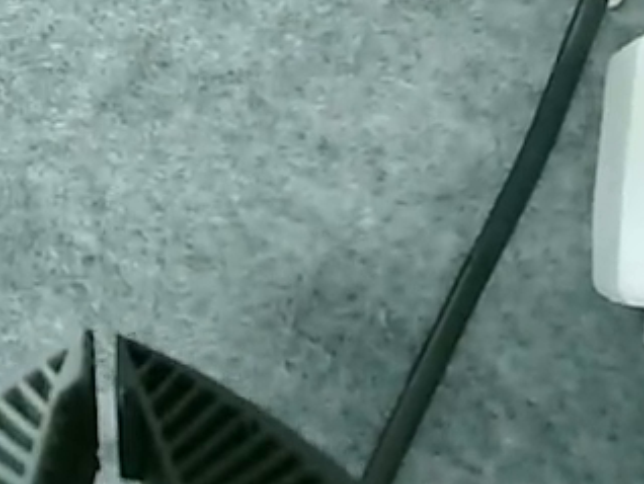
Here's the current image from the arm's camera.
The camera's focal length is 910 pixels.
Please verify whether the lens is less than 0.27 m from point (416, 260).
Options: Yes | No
Yes
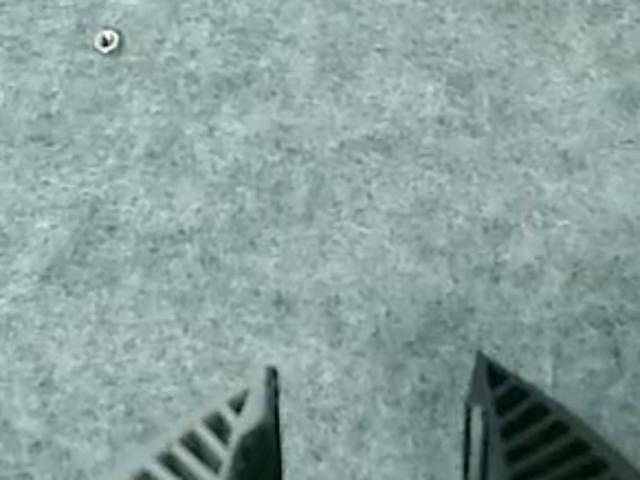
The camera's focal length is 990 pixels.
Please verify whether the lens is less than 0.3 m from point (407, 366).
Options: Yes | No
Yes
